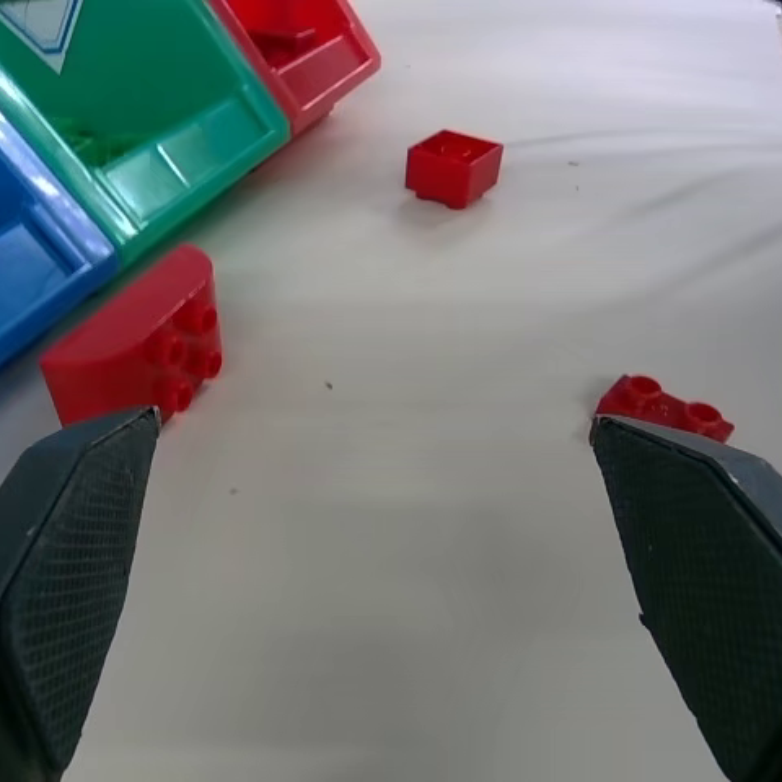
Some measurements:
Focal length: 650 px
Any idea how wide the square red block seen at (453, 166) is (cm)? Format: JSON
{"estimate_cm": 4.0}
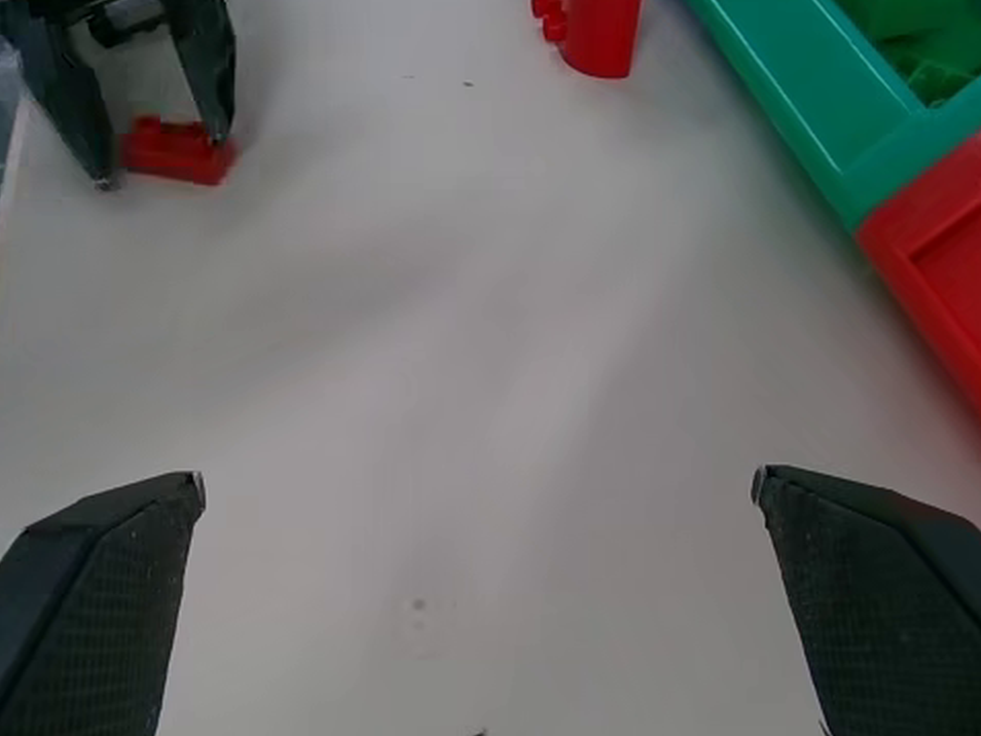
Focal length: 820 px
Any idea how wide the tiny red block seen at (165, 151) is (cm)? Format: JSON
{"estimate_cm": 1.7}
